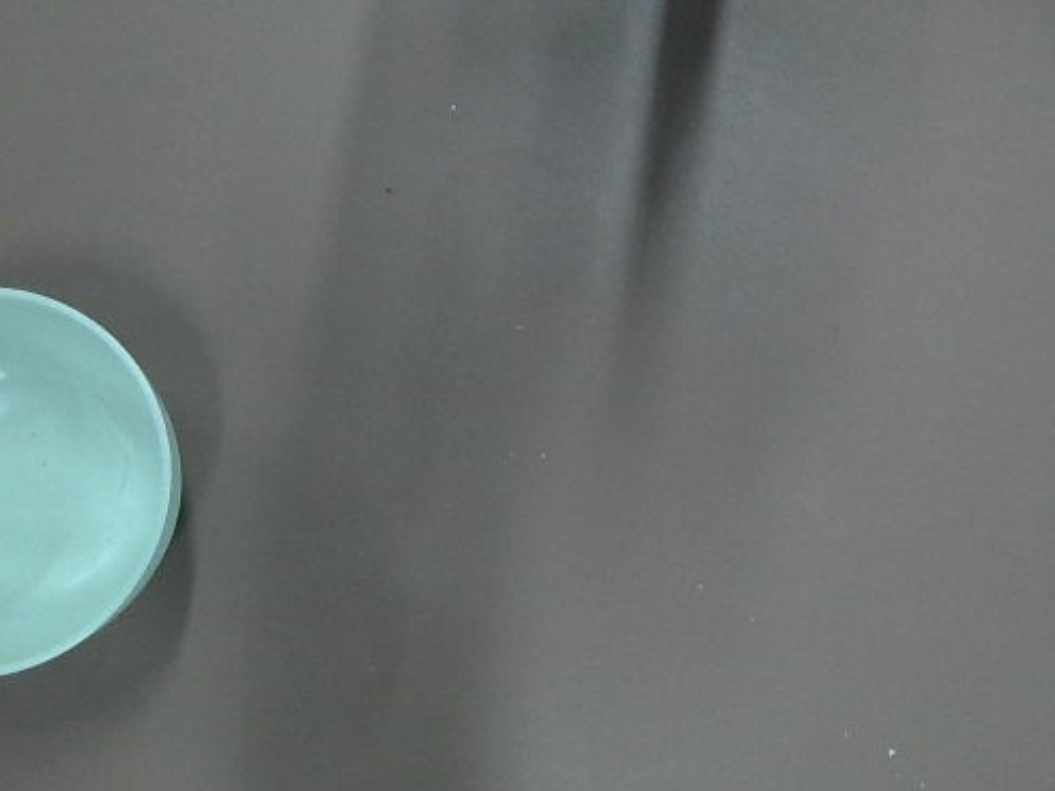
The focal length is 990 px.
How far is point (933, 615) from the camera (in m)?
0.402
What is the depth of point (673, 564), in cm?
40.1
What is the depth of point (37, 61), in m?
0.410
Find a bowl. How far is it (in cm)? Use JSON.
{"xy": [35, 441], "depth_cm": 39.2}
